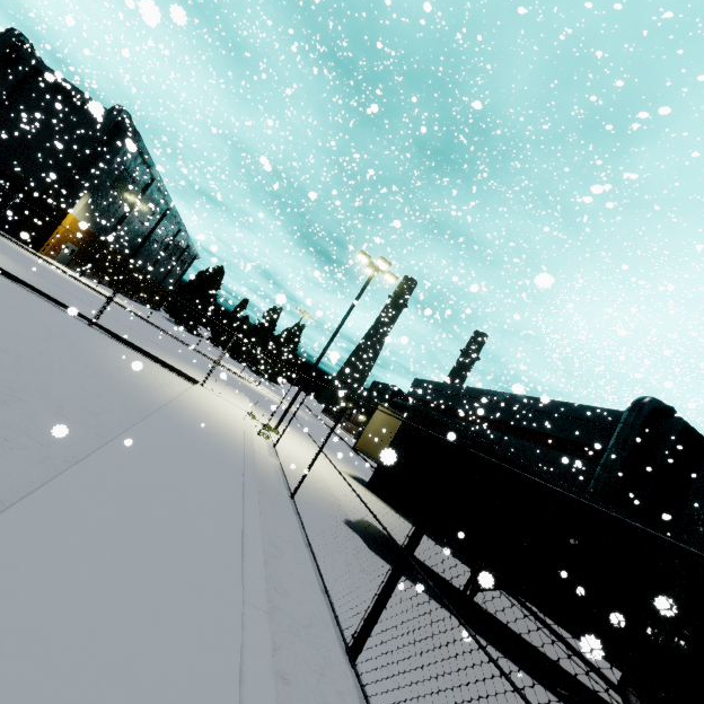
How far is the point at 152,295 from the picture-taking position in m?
73.6

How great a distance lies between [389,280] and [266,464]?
39.6 feet

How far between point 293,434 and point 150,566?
17.9 meters

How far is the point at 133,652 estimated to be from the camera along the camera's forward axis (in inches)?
108

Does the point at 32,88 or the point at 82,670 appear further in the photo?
the point at 32,88

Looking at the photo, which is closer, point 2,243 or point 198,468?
point 198,468

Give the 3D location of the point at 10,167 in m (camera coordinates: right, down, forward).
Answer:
(-32.89, -17.72, 34.76)

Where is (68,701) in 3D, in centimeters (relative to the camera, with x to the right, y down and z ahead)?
(-177, 218, 221)

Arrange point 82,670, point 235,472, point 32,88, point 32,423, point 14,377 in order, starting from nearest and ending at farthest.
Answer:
point 82,670
point 32,423
point 14,377
point 235,472
point 32,88

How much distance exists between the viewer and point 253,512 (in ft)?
21.2

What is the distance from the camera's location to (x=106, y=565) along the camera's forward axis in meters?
3.42

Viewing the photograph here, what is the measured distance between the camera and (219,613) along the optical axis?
368 centimetres

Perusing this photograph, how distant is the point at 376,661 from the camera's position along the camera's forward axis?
474 centimetres

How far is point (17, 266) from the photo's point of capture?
18543 mm

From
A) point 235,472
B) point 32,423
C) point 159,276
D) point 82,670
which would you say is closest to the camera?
point 82,670

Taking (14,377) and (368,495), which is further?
(368,495)

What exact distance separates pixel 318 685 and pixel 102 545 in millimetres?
2687

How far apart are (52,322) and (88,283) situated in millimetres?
28699

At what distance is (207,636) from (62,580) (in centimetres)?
135

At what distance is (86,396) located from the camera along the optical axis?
7664mm

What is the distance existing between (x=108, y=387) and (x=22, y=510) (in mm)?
6460

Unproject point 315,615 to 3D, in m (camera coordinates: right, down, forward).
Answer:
(-0.51, 3.63, 4.93)

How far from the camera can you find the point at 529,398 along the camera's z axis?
91.4 feet
